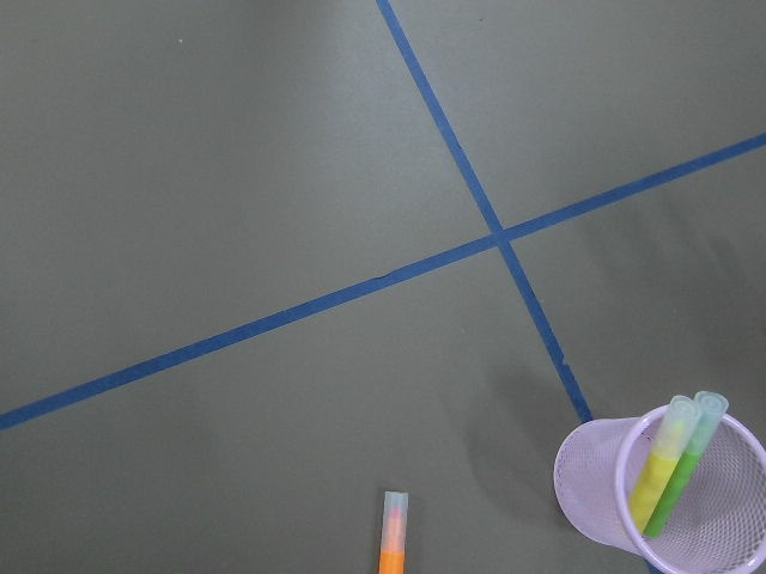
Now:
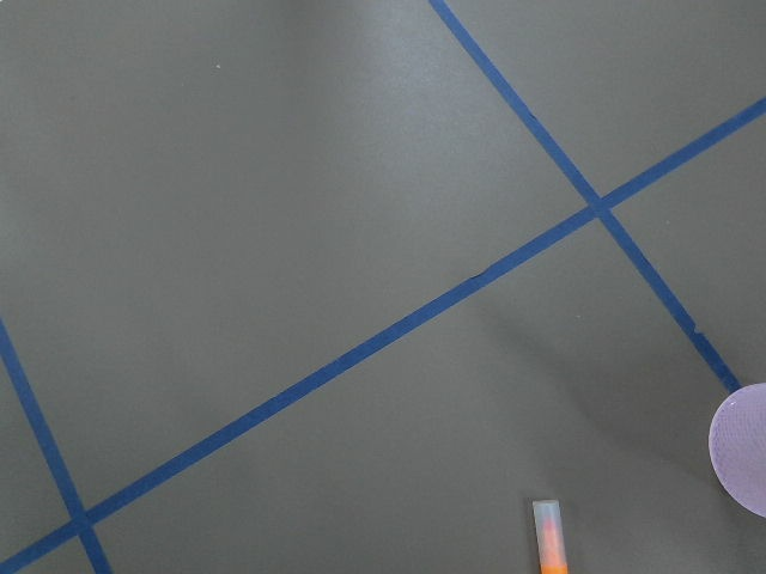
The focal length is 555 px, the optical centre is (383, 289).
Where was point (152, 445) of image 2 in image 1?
[37, 379]
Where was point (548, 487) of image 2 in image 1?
[403, 479]
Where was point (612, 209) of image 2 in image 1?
[511, 242]
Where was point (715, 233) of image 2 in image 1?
[597, 280]
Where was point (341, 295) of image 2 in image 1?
[250, 272]
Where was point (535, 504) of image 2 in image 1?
[387, 493]
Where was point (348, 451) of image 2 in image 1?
[225, 416]
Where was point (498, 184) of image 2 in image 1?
[415, 199]
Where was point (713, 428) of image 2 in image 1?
[561, 452]
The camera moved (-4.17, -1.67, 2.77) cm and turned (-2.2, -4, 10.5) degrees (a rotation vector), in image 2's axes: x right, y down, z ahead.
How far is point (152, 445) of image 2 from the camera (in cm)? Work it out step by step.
Same point in image 1: (37, 379)
Lens distortion: small
Without the rotation = (37, 379) rotated by (2.2, 4, -10.5) degrees = (110, 410)
Disparity in x = 110 - 152 = -42 px
Pixels from centre = 110 - 383 = -273 px
Depth = (focal length * move right - pixels from centre * move ahead) / disparity = (555 * (-4.17) - (-273) * 2.77) / (-42) = (-2314.35 - (-756.21)) / (-42) = -1558.14 / (-42) = 37.1 cm
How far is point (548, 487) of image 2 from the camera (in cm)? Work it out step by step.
Same point in image 1: (403, 479)
Lens distortion: small
Without the rotation = (403, 479) rotated by (2.2, 4, -10.5) degrees = (474, 447)
Disparity in x = 474 - 548 = -74 px
Pixels from centre = 474 - 383 = 91 px
Depth = (focal length * move right - pixels from centre * move ahead) / disparity = (555 * (-4.17) - 91 * 2.77) / (-74) = (-2314.35 - 252.07) / (-74) = -2566.42 / (-74) = 34.7 cm
